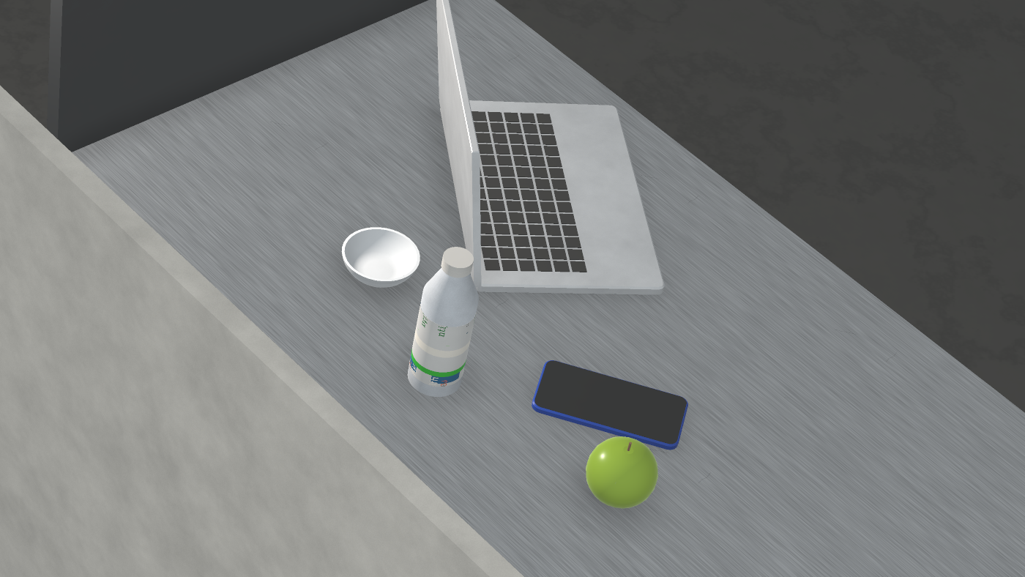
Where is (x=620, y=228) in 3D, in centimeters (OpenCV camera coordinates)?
(11.9, -6.7, 255.3)

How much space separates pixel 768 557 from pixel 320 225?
0.61 m

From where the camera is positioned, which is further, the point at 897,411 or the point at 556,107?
the point at 556,107

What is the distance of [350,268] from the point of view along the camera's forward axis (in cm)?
241.4

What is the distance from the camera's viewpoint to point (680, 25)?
407.7 cm

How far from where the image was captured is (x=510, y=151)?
8.586 ft

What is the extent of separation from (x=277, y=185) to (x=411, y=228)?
0.15 meters

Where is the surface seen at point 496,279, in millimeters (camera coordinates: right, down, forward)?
(-17, -10, 2461)

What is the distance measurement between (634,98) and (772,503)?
1686mm

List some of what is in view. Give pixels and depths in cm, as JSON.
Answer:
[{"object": "phone", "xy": [610, 404], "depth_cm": 235.9}, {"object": "bowl", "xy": [380, 256], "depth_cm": 246.9}]

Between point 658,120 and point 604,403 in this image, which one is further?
point 658,120

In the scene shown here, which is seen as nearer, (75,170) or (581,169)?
(75,170)

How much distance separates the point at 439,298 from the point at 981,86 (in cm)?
207.7

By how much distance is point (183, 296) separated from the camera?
1779 millimetres

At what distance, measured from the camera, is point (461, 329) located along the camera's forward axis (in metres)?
2.28

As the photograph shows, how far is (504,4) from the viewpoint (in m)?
4.04

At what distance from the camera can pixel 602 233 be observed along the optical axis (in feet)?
8.34

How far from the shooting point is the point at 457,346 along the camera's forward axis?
90.35 inches
